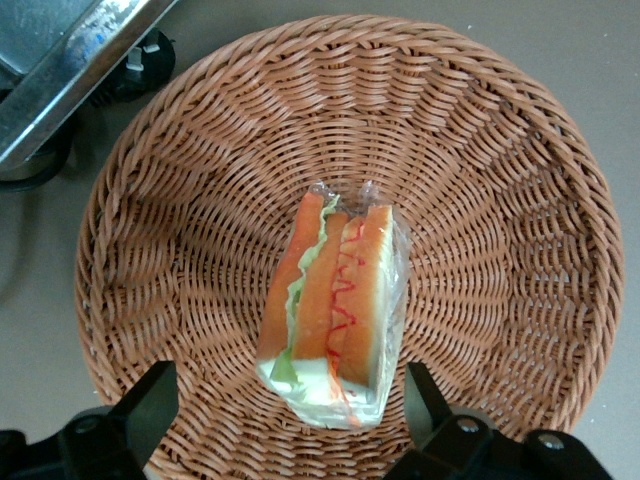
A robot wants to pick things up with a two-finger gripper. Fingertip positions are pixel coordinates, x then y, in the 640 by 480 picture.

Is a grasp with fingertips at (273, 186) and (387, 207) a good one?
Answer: No

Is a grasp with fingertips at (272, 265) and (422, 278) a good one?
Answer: No

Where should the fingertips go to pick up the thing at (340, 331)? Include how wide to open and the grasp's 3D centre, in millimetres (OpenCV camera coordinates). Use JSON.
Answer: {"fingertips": [[212, 309], [426, 336]], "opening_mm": 89, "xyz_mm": [-1, 32, 159]}

